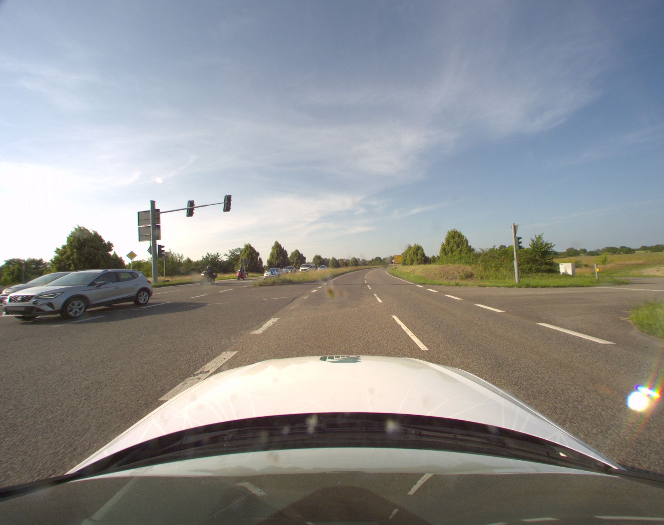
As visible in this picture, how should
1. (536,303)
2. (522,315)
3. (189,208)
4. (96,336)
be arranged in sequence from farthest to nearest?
(189,208) → (536,303) → (522,315) → (96,336)

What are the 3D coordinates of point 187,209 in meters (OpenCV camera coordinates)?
(-12.59, -4.30, 21.01)

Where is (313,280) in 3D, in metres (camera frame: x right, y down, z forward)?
(-2.22, 1.83, 23.37)

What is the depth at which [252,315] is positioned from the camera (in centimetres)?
786

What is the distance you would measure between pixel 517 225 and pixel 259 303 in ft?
55.3

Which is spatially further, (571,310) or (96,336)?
(571,310)

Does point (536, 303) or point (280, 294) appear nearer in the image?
point (536, 303)

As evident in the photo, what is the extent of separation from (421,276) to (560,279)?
35.3ft

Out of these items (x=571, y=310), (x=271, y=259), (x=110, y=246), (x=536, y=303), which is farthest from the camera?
(x=271, y=259)

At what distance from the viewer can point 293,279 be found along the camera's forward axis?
21718 millimetres

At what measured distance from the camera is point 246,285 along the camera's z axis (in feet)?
67.7

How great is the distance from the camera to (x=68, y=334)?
19.9 ft

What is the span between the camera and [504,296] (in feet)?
36.8

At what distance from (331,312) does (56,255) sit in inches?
1566

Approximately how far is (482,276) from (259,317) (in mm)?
19509

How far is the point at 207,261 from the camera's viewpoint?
66.0 metres

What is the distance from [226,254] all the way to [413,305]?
70.2 metres

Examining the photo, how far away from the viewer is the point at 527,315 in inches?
289

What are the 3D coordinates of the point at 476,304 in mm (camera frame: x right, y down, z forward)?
(5386, 1646, 9562)

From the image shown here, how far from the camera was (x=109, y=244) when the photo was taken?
3309 centimetres

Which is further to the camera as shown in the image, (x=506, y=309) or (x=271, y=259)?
(x=271, y=259)

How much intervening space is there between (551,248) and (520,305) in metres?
16.9

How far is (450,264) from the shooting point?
84.8 feet
